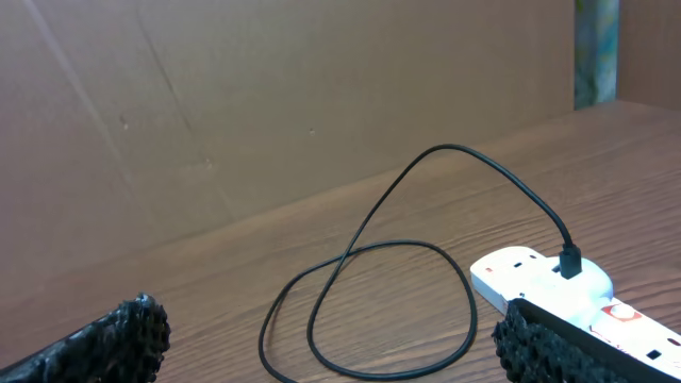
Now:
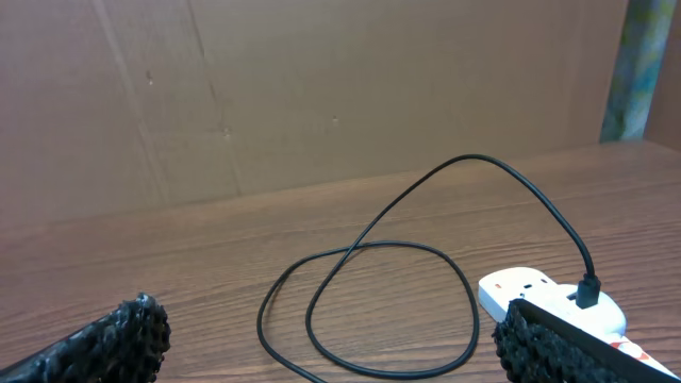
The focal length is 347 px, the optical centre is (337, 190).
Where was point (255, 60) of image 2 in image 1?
[224, 87]
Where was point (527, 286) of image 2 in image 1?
[516, 265]
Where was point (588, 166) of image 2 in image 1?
[567, 135]
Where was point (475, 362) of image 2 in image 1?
[476, 349]
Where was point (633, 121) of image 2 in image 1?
[604, 83]
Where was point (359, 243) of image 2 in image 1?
[351, 249]
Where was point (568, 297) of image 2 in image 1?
[553, 270]
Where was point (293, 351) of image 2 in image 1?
[297, 369]
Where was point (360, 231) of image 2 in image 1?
[351, 237]
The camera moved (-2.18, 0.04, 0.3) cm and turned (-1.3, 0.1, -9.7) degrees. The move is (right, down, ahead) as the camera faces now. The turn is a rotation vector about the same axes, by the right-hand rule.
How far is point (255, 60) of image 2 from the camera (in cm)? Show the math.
Same point in image 1: (224, 87)
Lens distortion: small
Corrected for the turn = (224, 87) rotated by (1.3, -0.1, 9.7) degrees = (242, 61)
Shift in x = 242 - 255 = -13 px
Pixels from centre = 242 - 337 = -95 px
Depth = (focal length * move right - pixels from centre * move ahead) / shift = (347 * (-2.18) - (-95) * 0.3) / (-13) = (-756.46 - (-28.5)) / (-13) = -727.96 / (-13) = 56.0 cm
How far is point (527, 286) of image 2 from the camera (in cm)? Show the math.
Same point in image 1: (516, 265)
Lens distortion: small
Corrected for the turn = (516, 265) rotated by (1.3, -0.1, 9.7) degrees = (500, 286)
Shift in x = 500 - 527 = -27 px
Pixels from centre = 500 - 337 = 163 px
Depth = (focal length * move right - pixels from centre * move ahead) / shift = (347 * (-2.18) - 163 * 0.3) / (-27) = (-756.46 - 48.9) / (-27) = -805.36 / (-27) = 29.8 cm
